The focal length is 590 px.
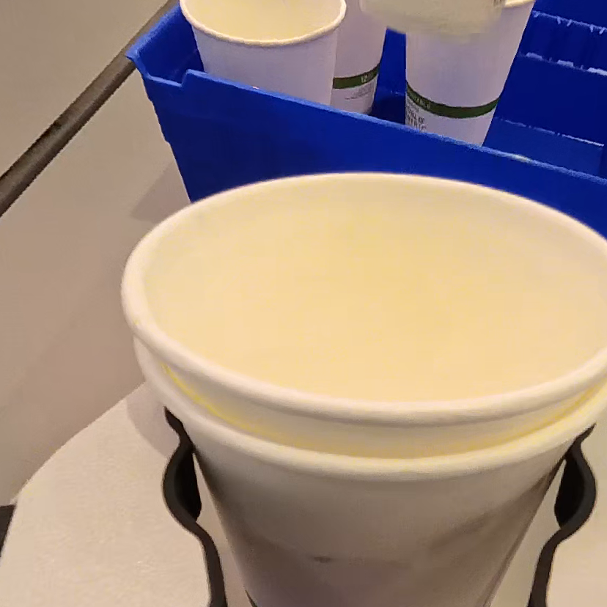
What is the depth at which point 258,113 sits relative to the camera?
339mm

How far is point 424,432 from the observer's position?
0.076 m

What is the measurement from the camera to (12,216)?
16.70 inches

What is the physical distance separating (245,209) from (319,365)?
1.52 inches

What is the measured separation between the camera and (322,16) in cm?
38.6

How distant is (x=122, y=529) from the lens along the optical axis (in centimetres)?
8.3

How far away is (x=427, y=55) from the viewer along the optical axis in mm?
336

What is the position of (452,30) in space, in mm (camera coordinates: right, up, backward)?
(66, 112, -268)

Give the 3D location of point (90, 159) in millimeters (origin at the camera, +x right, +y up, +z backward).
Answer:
(-143, 94, -464)

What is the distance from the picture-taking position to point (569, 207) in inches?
11.70

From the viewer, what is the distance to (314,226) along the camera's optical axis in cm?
14.3

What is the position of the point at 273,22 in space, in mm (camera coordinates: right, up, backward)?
(-13, 165, -402)

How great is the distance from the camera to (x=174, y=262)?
0.390 feet
